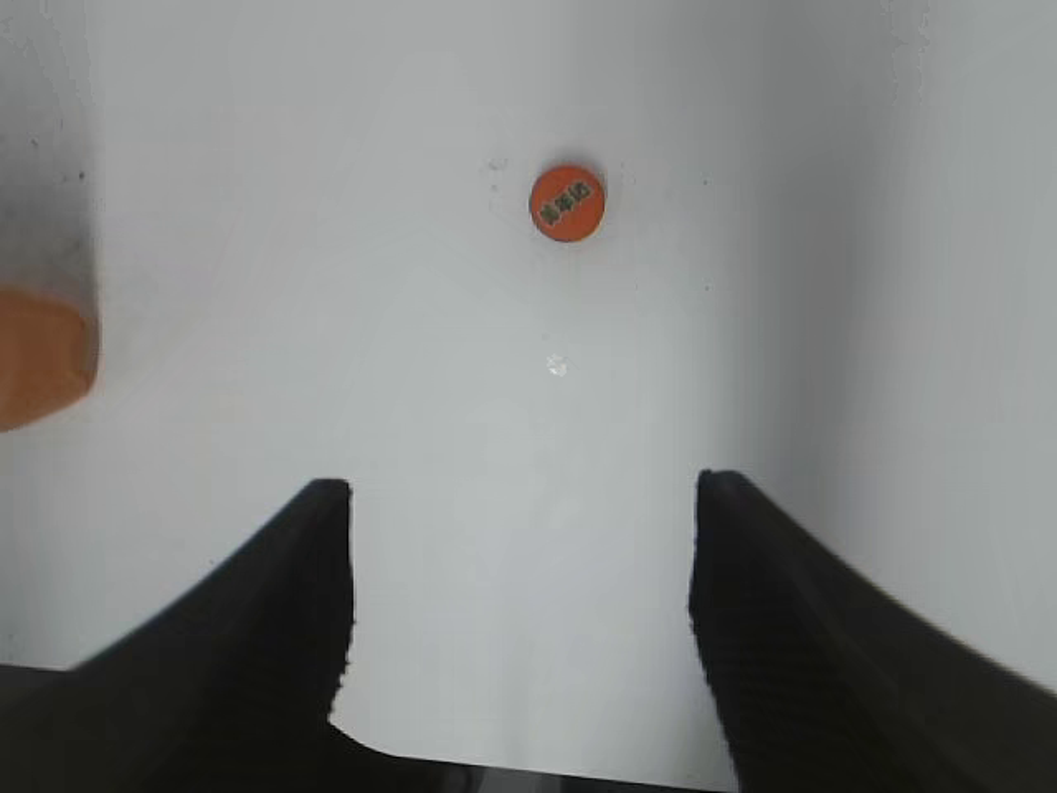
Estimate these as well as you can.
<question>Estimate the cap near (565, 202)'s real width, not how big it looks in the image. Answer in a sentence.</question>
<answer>From the image, the width of the cap near (565, 202) is estimated at 2.8 cm.</answer>
